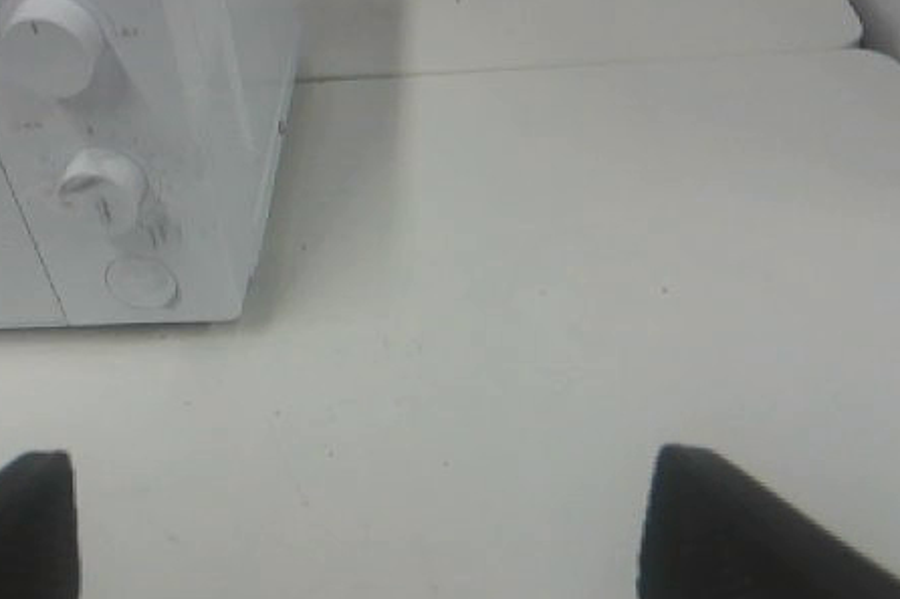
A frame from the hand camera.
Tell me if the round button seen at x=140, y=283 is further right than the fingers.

No

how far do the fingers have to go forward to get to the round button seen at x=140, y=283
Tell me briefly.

The round button seen at x=140, y=283: 14.4 inches.

